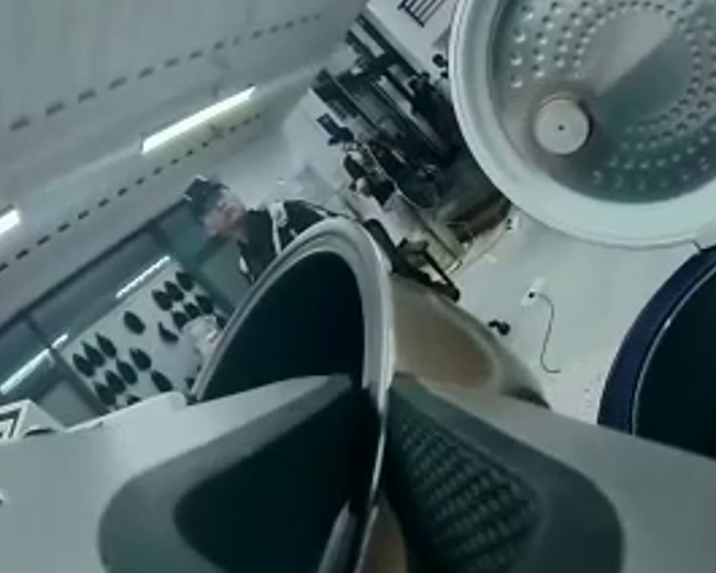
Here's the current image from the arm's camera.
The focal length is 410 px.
The distance from the camera to the point at 506,290 is 2.70 meters.
From where the picture was taken, the point at 506,333 is about 2.35 meters away.
The point at 457,528 lies at roughly 0.09 meters from the camera.
The camera depth at the point at 82,414 is 3.63 meters.
